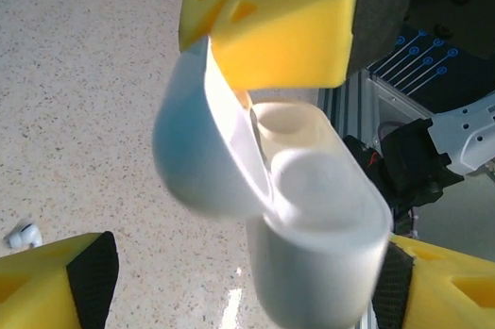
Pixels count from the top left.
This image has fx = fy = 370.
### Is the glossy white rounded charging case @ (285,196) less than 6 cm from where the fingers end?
Yep.

